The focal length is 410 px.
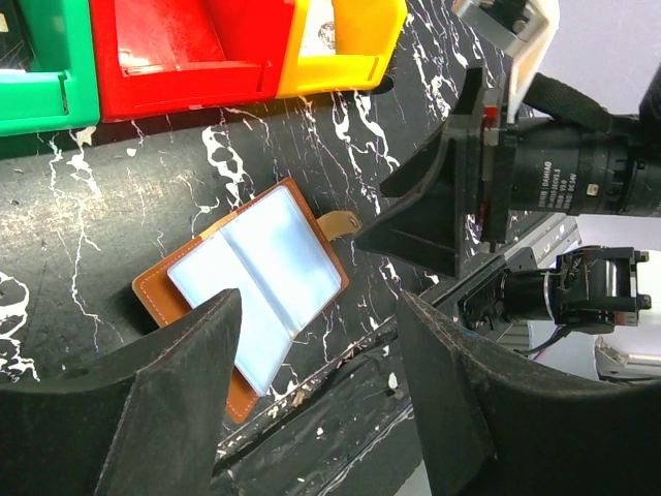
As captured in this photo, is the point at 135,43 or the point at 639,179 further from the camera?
the point at 135,43

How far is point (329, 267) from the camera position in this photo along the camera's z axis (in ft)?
1.08

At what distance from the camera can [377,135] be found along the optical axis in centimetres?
40.1

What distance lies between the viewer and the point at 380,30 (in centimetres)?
33.2

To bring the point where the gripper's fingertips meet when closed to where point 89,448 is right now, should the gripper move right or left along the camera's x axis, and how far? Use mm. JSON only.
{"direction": "left", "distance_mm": 31}

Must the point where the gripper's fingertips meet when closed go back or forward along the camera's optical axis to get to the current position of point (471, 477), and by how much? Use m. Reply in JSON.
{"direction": "back", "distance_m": 0.073}

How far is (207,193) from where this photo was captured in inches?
11.07

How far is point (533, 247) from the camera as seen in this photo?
591mm

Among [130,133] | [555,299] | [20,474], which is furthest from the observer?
[555,299]

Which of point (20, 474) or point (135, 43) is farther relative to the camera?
point (135, 43)

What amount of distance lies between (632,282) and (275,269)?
0.34 meters

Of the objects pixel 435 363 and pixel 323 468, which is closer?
pixel 435 363

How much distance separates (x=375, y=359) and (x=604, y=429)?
33.1 cm

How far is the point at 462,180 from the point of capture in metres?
0.21

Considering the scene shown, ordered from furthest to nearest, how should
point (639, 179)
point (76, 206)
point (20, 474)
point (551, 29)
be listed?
point (76, 206), point (639, 179), point (551, 29), point (20, 474)

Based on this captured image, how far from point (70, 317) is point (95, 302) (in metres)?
0.01

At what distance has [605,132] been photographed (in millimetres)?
211

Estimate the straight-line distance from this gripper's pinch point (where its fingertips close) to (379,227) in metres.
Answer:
0.13

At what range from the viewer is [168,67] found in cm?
22.1

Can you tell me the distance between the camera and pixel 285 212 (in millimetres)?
307

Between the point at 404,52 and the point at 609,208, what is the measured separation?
0.31 meters

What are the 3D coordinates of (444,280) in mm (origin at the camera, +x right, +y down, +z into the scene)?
(133, 32, 443)

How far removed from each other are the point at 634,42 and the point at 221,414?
0.71m

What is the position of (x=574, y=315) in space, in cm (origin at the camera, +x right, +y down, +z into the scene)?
(26.1, 6.7, 41.6)

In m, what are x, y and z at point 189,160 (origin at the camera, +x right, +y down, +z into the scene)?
(-0.091, -0.062, 0.276)

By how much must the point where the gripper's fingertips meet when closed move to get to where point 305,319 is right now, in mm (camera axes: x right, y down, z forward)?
(-11, 33, 154)

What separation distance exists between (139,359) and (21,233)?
0.594 ft
